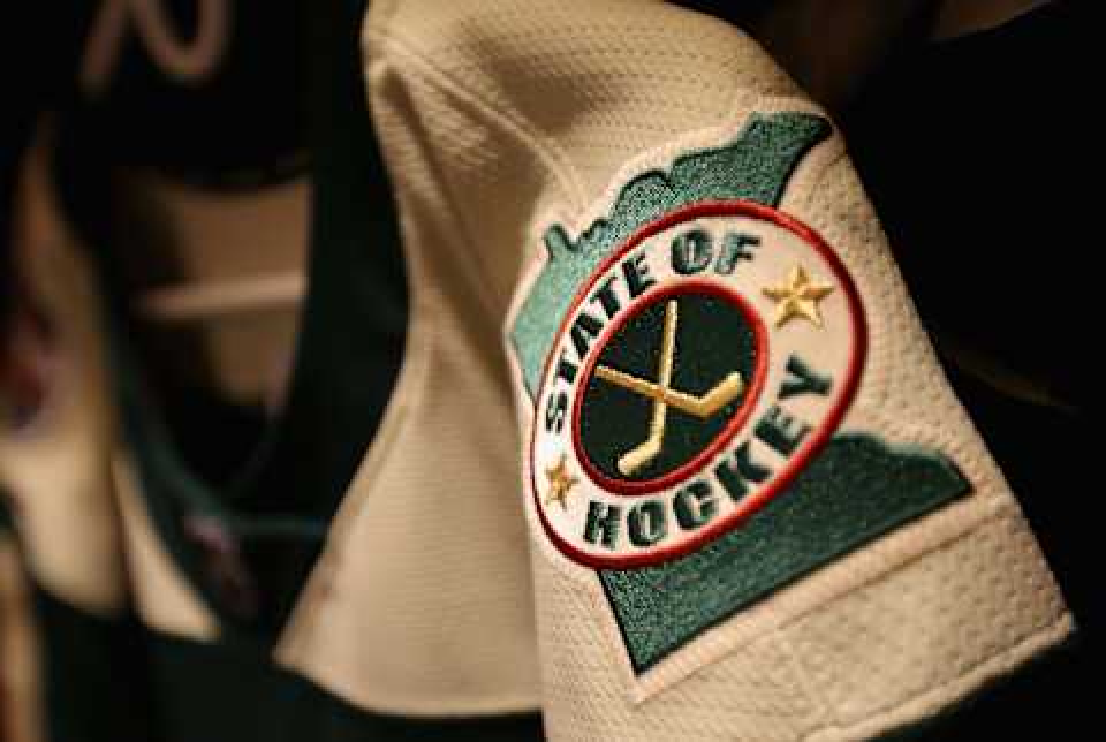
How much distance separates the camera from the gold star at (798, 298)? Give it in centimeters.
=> 25.3
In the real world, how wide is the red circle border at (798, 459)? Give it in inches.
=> 2.9
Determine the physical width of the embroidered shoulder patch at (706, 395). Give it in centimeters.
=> 8.8
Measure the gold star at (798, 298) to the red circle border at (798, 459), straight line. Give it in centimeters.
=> 3.0
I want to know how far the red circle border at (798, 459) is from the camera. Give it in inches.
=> 9.7
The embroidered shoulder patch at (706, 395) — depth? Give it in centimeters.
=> 26.0
